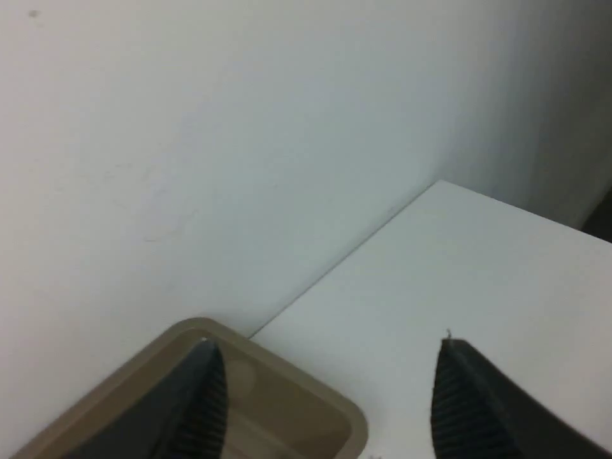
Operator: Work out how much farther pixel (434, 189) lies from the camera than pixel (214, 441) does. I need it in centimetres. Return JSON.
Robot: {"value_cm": 79.8}
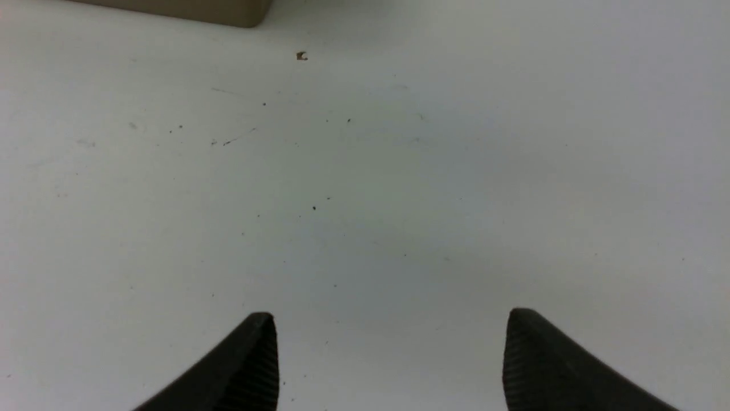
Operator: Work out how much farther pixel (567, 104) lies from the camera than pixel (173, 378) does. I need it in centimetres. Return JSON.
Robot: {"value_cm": 12.1}
